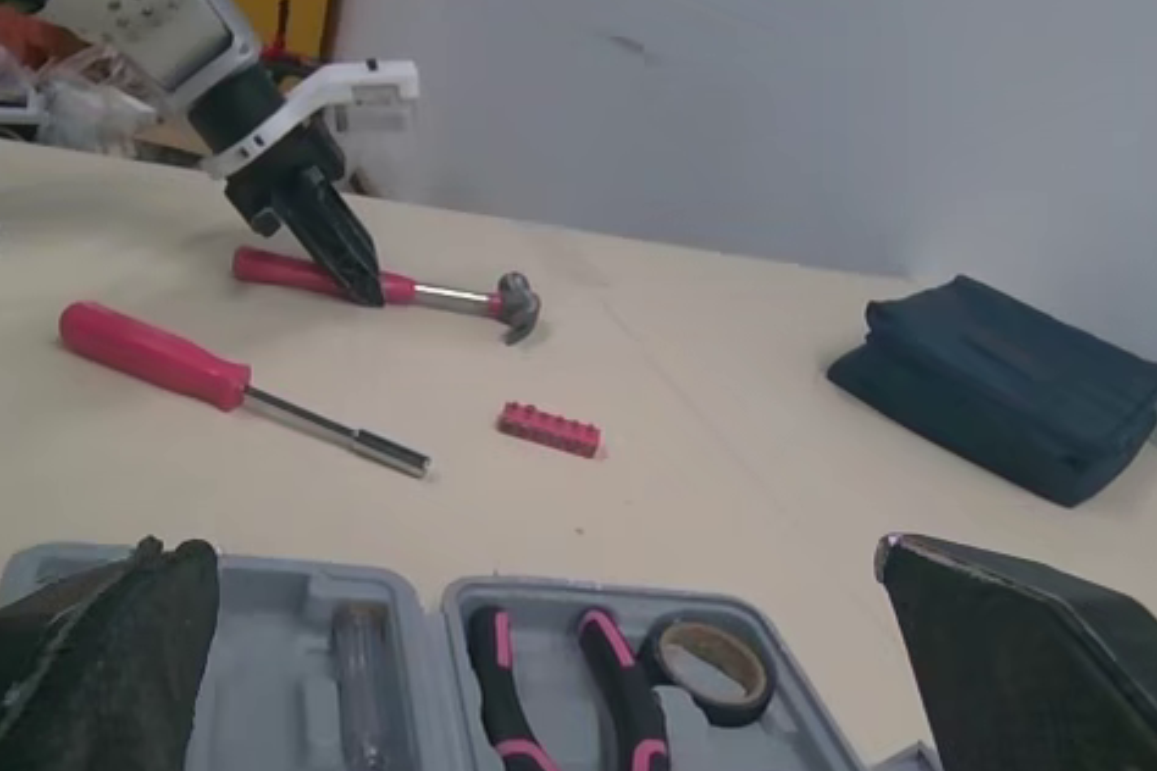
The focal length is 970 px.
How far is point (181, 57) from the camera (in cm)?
45.5
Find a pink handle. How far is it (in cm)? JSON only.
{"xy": [101, 333], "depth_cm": 40.8}
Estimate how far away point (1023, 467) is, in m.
0.55
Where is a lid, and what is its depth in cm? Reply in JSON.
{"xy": [1104, 764], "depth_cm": 6.6}
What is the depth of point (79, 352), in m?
0.42
